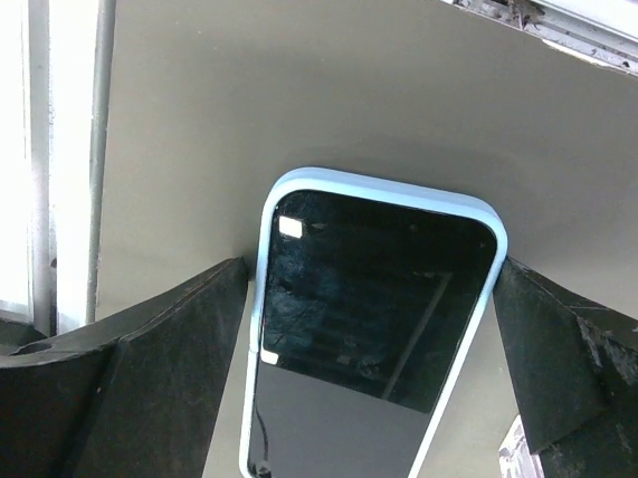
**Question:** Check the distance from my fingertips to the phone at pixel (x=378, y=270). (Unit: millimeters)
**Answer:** 10 mm.

